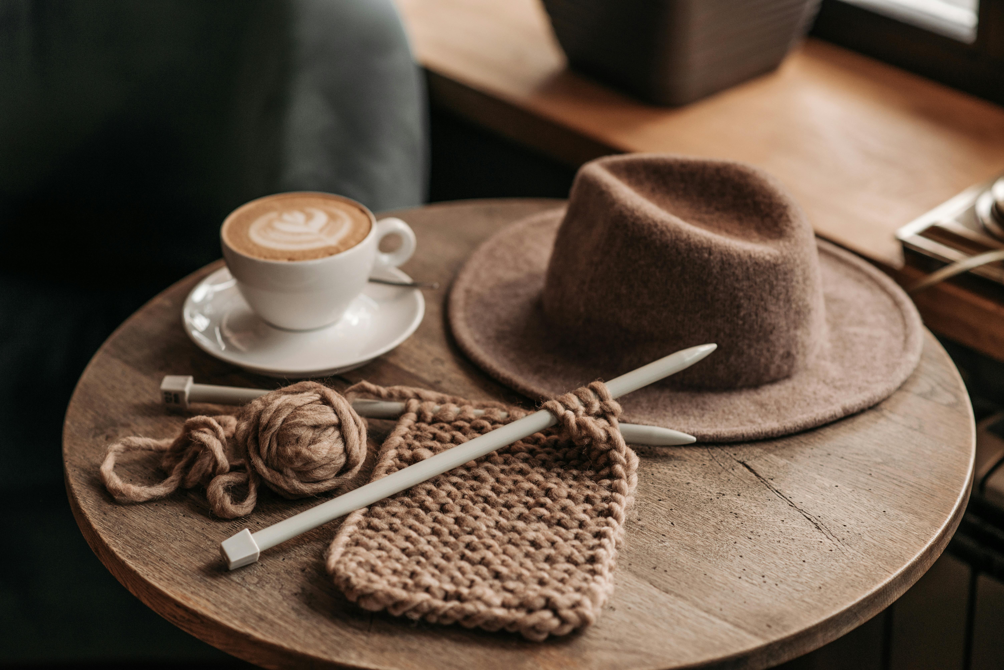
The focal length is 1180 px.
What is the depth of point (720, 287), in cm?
74.7
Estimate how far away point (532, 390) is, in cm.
77.7
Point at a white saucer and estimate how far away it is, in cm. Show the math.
Location: (300, 348)
Edge pixels: (186, 330), (421, 322)
Apparent span = sqrt((421 - 186)^2 + (330 - 322)^2) = 235 px
Actual span: about 16.6 cm
Depth = focal length * actual span / apparent span = 1180 * 16.6 / 235 = 83.4 cm
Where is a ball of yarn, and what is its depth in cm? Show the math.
Location: (255, 451)
Edge pixels: (102, 479), (365, 429)
Apparent span = sqrt((365 - 102)^2 + (479 - 429)^2) = 268 px
Actual span: about 15.8 cm
Depth = focal length * actual span / apparent span = 1180 * 15.8 / 268 = 69.6 cm
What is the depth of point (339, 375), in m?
0.81
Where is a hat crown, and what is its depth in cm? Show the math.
Location: (687, 271)
Edge pixels: (558, 235), (823, 309)
Apparent span = sqrt((823 - 558)^2 + (309 - 235)^2) = 275 px
Actual span: about 18.0 cm
Depth = focal length * actual span / apparent span = 1180 * 18.0 / 275 = 77.2 cm
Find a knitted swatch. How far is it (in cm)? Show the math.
Location: (493, 518)
Edge pixels: (327, 566), (635, 478)
Apparent span = sqrt((635 - 327)^2 + (566 - 478)^2) = 320 px
Actual span: about 18.2 cm
Depth = focal length * actual span / apparent span = 1180 * 18.2 / 320 = 67.1 cm
